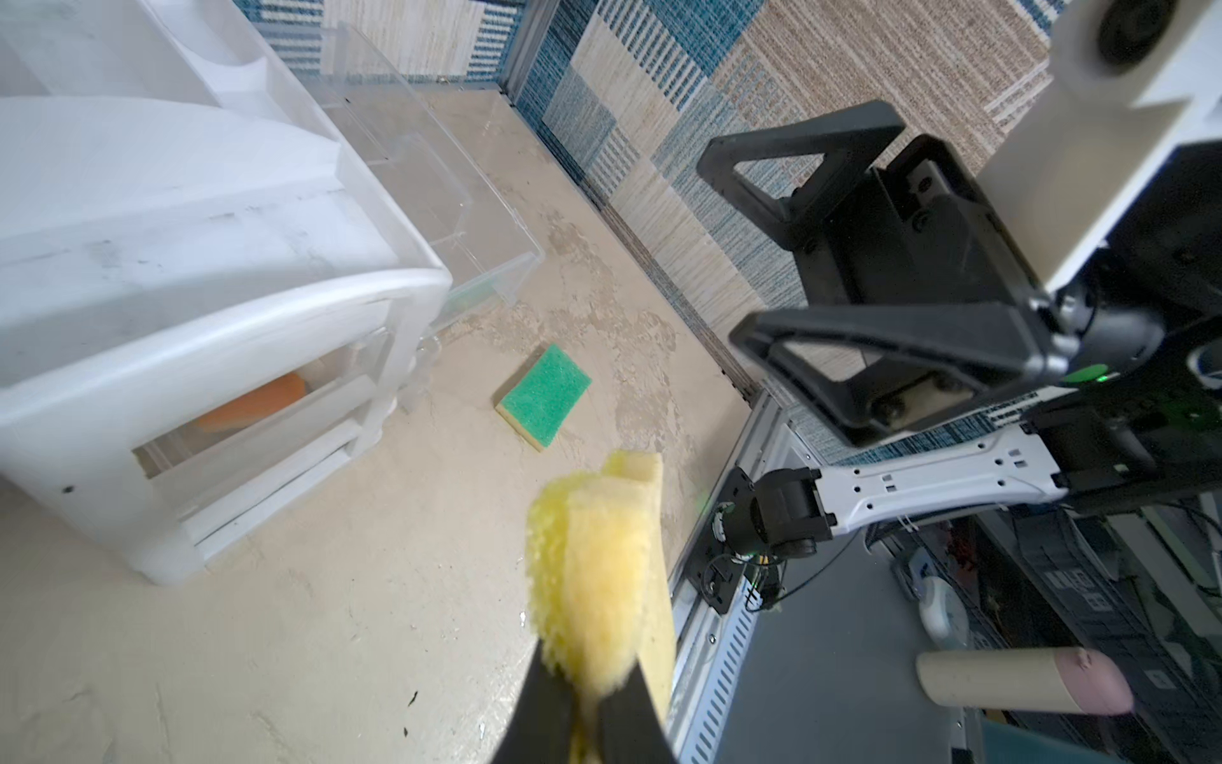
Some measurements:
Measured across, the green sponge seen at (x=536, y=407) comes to 0.064 m.
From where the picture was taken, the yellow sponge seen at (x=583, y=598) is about 0.070 m away.
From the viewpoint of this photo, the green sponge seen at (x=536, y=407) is 0.482 m away.
